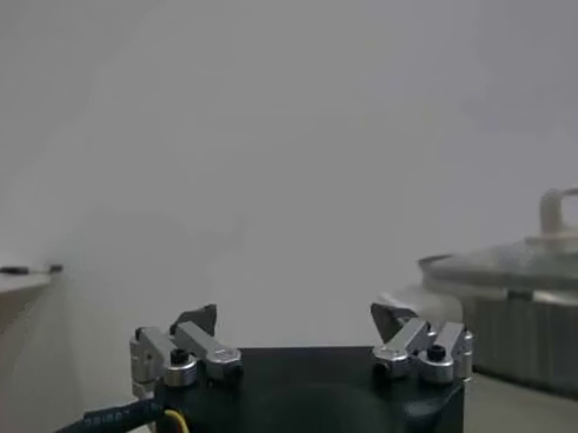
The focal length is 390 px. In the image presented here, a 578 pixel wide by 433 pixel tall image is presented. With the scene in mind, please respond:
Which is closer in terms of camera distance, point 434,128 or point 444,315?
point 444,315

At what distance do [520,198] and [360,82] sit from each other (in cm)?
32.7

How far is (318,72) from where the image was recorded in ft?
2.147

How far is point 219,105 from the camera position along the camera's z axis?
0.639m

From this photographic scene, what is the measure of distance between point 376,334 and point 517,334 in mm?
408

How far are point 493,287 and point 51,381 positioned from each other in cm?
64.6

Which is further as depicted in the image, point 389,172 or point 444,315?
point 389,172

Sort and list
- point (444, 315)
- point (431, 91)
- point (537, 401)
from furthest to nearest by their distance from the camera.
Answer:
point (431, 91) → point (444, 315) → point (537, 401)

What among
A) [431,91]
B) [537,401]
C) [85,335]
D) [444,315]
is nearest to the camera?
[537,401]

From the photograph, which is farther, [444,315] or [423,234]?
[423,234]

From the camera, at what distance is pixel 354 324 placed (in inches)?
25.26

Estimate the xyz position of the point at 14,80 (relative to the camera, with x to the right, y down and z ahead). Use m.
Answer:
(-0.450, -0.223, 0.614)

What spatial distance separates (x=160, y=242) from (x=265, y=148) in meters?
0.231

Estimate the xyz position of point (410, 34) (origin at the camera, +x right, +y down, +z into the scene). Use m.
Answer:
(0.206, -0.309, 0.665)

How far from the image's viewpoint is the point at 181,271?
622 millimetres

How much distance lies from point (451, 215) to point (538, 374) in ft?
1.410

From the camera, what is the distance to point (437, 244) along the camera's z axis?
0.656m

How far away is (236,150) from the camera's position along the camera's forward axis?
63.9cm

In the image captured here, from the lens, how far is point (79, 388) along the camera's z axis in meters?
0.595

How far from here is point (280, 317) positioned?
63.2 centimetres

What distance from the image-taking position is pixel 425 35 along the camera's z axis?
26.22 inches

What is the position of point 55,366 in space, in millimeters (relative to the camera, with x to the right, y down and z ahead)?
(-371, 238, 594)

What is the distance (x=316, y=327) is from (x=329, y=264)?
0.349 feet
